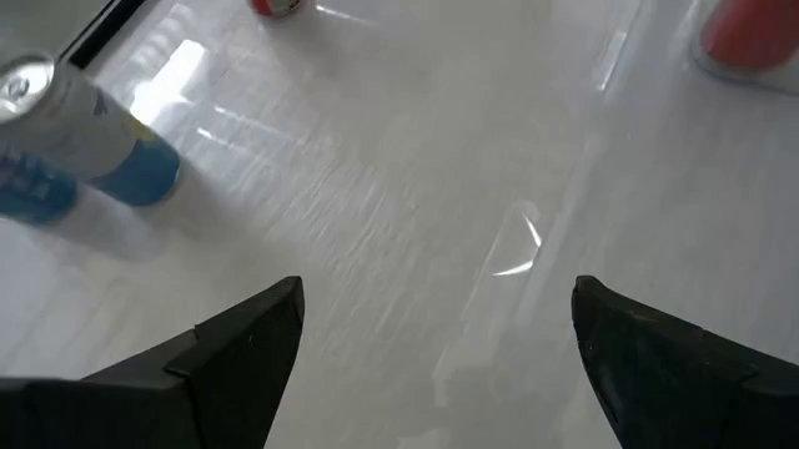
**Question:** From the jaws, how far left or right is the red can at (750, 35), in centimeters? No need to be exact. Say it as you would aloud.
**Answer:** twenty-three centimetres to the right

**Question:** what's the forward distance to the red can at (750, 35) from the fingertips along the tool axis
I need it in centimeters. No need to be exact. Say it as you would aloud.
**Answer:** twenty-one centimetres

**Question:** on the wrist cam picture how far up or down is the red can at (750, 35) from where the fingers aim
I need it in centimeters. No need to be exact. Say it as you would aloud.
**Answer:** nine centimetres up

